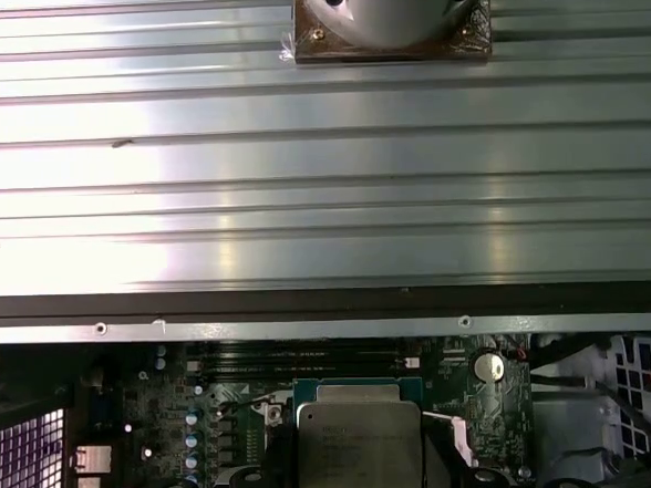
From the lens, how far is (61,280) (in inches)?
13.84

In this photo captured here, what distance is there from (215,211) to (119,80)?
143 millimetres

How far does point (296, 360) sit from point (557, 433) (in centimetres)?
19.4

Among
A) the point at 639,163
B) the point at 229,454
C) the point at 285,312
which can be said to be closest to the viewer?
the point at 285,312

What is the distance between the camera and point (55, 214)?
35.9 centimetres

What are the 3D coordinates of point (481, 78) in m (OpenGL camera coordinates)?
(0.126, 0.135, -0.358)

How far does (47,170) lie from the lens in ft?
1.196

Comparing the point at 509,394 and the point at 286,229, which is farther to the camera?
the point at 286,229

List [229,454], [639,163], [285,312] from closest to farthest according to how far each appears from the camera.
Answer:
[285,312], [229,454], [639,163]

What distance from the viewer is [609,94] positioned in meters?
0.352

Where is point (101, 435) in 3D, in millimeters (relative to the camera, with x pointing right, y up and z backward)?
(-153, -130, -292)

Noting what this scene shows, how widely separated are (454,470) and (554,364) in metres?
0.243

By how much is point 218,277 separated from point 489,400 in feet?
0.719

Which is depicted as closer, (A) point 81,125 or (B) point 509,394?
(B) point 509,394

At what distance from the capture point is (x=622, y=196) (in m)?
0.340

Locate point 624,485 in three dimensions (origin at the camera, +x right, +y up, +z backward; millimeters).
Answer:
(162, -130, -231)

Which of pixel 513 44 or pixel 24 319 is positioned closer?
pixel 24 319

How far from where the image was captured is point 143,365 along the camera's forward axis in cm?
31.0

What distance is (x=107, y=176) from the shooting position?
1.182 ft

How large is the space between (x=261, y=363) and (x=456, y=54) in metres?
0.285

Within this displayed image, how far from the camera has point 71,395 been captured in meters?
0.277

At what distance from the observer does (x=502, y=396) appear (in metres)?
0.299

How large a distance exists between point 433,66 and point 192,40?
0.665 ft
